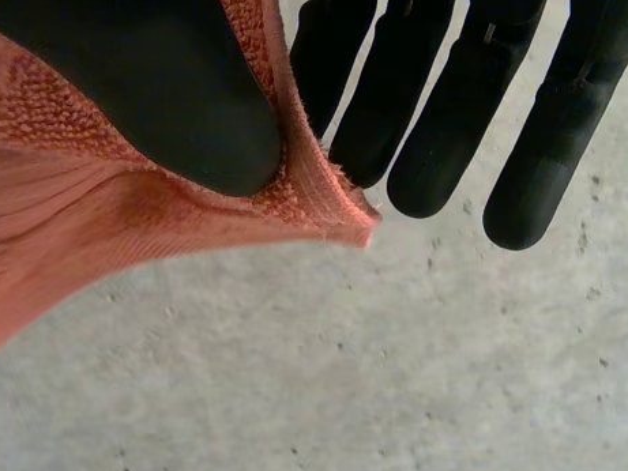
Distance of the surface at (518, 396) from the lens? Give it in centimeters.
=> 67.8
What is the depth value of the surface at (529, 270)? Give it in centimeters.
=> 65.9
Estimate the distance between the camera and the surface at (247, 434). Give it in centimeters.
=> 60.6
